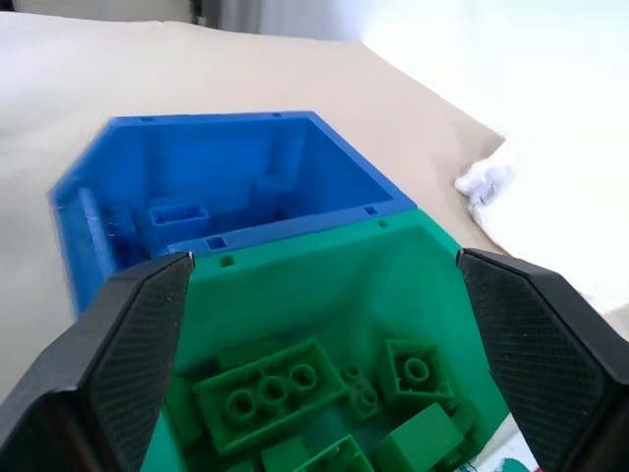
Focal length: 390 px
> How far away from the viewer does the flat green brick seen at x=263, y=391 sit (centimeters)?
17.3
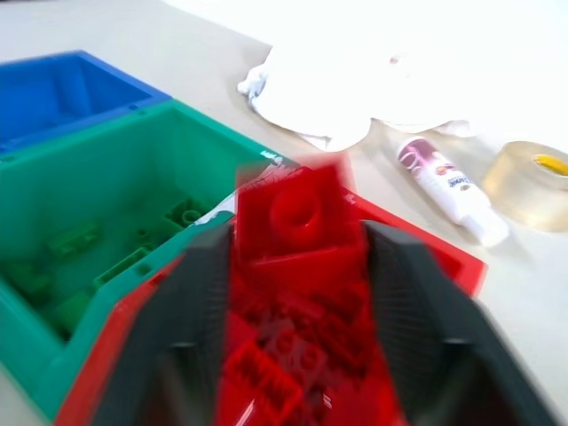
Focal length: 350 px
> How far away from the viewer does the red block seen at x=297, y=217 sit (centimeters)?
9.5
